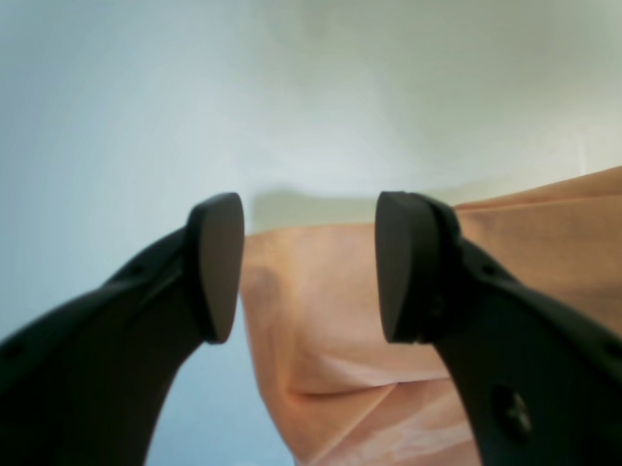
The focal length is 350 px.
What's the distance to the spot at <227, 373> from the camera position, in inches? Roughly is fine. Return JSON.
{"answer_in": 7}
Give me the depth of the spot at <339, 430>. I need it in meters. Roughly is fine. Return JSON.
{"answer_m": 0.17}
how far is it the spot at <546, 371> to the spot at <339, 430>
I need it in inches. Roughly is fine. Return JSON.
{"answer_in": 5}
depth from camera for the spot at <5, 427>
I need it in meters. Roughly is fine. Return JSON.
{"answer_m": 0.05}
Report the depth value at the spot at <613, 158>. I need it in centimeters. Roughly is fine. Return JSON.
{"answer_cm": 17}
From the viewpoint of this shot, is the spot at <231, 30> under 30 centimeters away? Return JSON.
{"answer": true}
